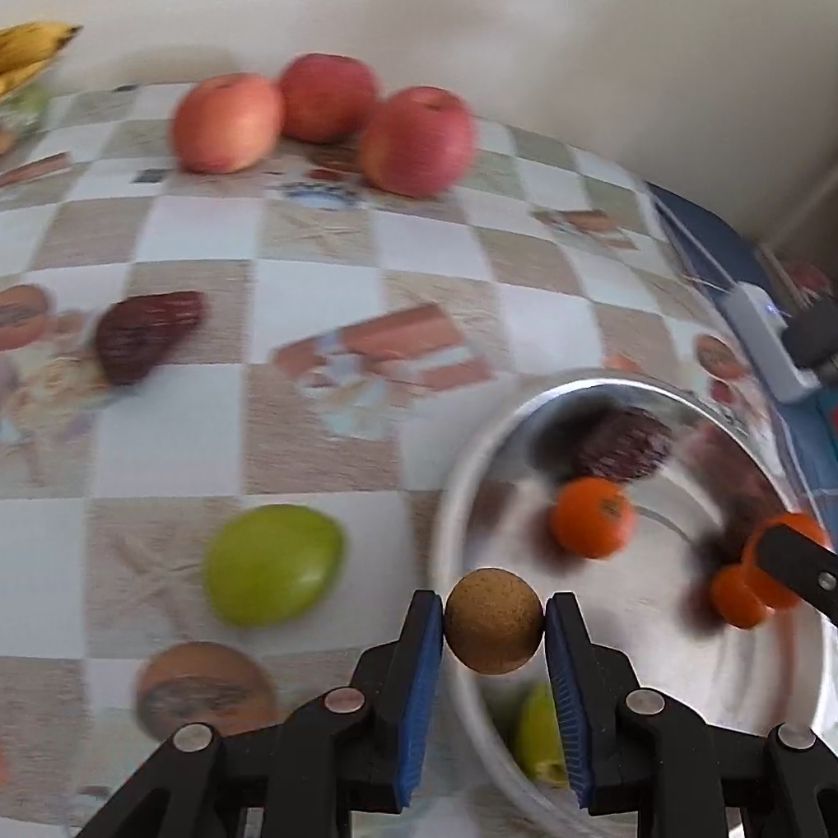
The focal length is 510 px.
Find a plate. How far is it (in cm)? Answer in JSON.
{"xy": [641, 599], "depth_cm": 23.6}
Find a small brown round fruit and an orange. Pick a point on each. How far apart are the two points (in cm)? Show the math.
Small brown round fruit: pixel (495, 611), depth ≈ 11.5 cm
Orange: pixel (591, 518), depth ≈ 21.0 cm
Gap in the image plane ≈ 4.4 cm
Depth gap = 21.0 − 11.5 = 9.5 cm
Straight-line distance = √(gap in the image plane² + depth gap²) = √(4.4² + 9.5²) = 10.5 cm
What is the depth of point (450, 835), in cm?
15.3
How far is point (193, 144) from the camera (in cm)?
21.4
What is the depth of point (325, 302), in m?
0.229
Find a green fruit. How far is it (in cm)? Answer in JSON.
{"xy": [271, 562], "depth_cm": 14.7}
